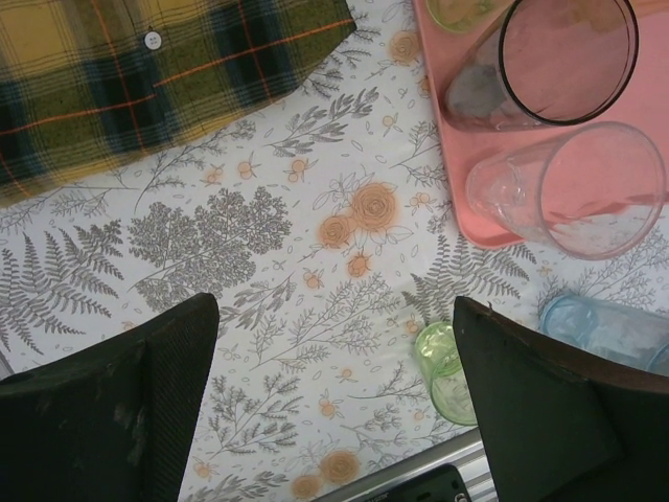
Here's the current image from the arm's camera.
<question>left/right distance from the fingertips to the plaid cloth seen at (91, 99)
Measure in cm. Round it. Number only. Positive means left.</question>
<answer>19</answer>
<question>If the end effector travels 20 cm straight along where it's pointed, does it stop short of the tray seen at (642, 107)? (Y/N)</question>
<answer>Y</answer>
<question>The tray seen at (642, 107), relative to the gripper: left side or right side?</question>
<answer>right</answer>
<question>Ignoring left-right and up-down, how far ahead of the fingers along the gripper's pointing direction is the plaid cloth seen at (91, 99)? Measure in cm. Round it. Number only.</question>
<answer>21</answer>
